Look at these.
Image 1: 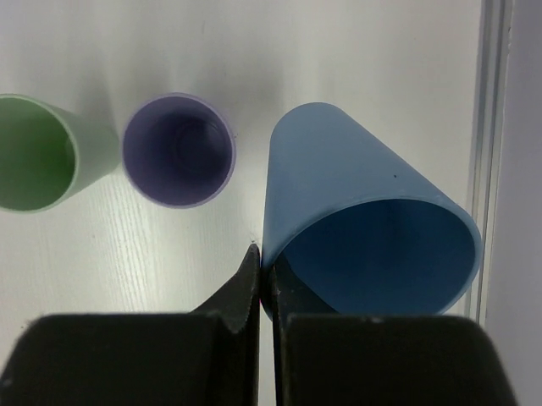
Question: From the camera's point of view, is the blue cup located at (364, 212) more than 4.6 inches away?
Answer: Yes

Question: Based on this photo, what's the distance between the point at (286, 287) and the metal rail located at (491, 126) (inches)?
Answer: 17.1

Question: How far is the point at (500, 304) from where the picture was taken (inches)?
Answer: 18.1

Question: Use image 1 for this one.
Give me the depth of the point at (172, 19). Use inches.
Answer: 13.5

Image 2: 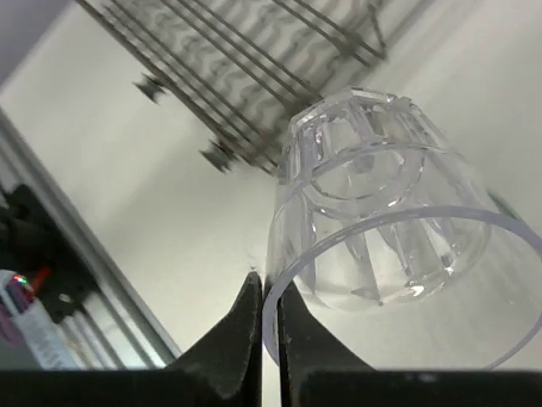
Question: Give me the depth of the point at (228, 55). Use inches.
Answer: 21.5

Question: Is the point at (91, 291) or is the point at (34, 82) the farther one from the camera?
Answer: point at (34, 82)

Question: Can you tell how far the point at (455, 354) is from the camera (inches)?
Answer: 15.4

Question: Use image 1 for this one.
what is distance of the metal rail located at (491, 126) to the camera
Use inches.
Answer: 16.2

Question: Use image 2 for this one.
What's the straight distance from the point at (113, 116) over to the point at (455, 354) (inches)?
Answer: 18.9

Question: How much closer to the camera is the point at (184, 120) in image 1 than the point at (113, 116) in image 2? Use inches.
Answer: 10.4

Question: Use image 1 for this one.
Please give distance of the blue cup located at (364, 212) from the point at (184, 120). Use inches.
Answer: 8.6

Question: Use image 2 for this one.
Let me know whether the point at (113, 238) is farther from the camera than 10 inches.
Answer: Yes

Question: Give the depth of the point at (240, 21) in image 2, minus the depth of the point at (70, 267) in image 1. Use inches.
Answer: 6.8

